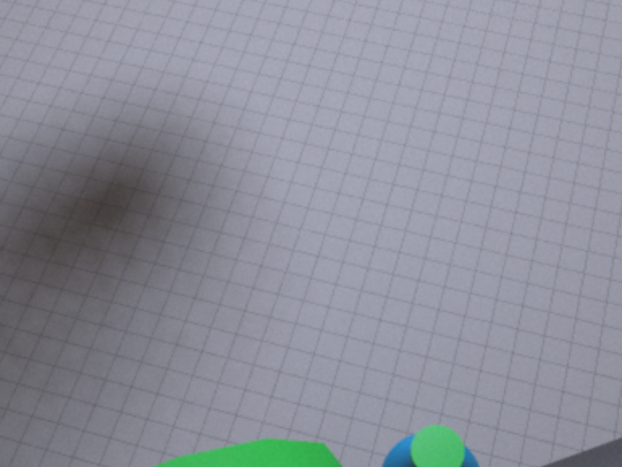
Q1. Quick check: how far is the surface at (x=252, y=419) from the surface at (x=199, y=71)?
A1. about 331 millimeters

Q2. How much distance lies between the surface at (x=543, y=454) and the surface at (x=577, y=147), point to point?
A2. about 274 millimeters

Q3. Along the viewing direction, how far away is the surface at (x=472, y=464)?
A3. about 664 millimeters

Q4. is the camera less than 570 millimeters away from the surface at (x=252, y=419)
A4. no

Q5. Tell me if the surface at (x=199, y=71) is nearer to the camera than 2000 millimeters.
A5. yes

Q6. Tell me if the surface at (x=543, y=454) is beyond 400 millimeters from the camera.
A6. yes

Q7. What is the distance between the camera and the surface at (x=361, y=301)?
A7. about 869 millimeters

